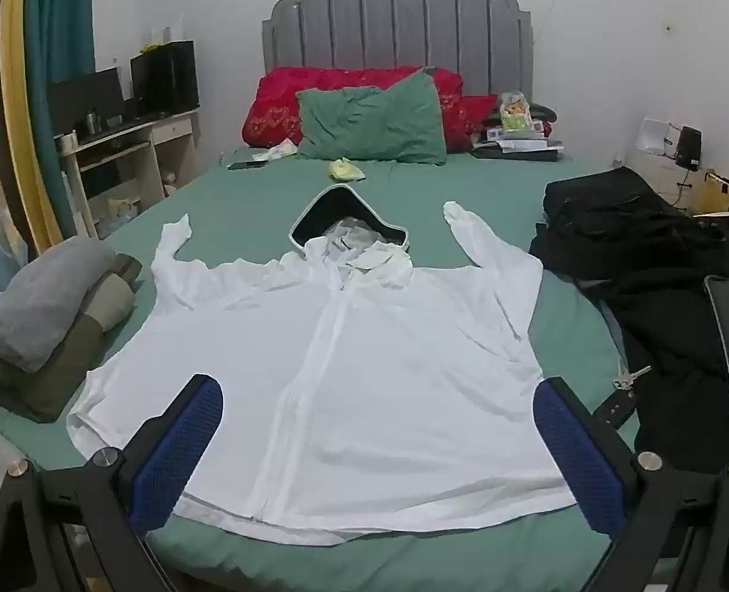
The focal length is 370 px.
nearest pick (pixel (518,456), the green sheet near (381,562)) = green sheet near (381,562)
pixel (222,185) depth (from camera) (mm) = 1192
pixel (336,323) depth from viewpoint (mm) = 538
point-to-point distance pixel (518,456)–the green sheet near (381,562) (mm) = 174
